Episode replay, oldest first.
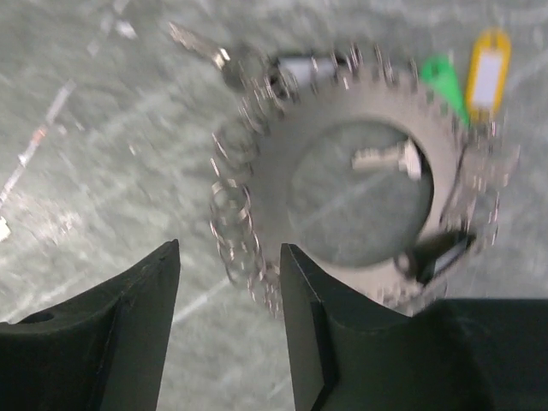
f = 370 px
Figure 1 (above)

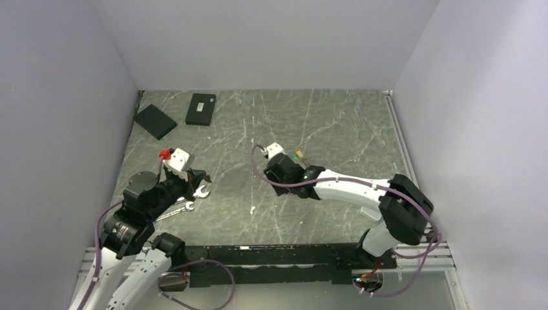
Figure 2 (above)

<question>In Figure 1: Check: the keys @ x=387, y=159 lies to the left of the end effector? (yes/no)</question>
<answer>No</answer>
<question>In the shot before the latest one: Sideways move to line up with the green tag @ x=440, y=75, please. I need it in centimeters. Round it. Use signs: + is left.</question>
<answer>-12</answer>
